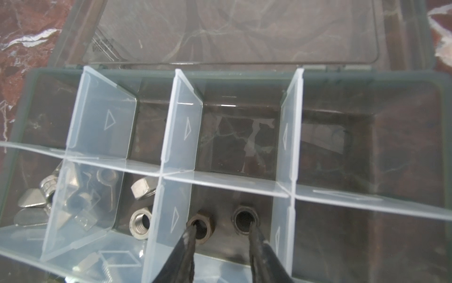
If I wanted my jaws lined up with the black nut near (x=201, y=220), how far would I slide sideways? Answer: From here, 0.6 in left.
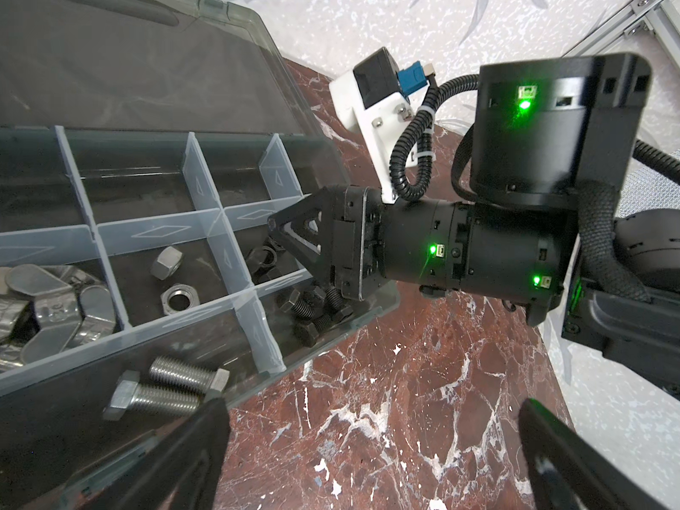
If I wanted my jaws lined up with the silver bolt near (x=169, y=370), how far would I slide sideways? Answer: From here, 5.6 in left.
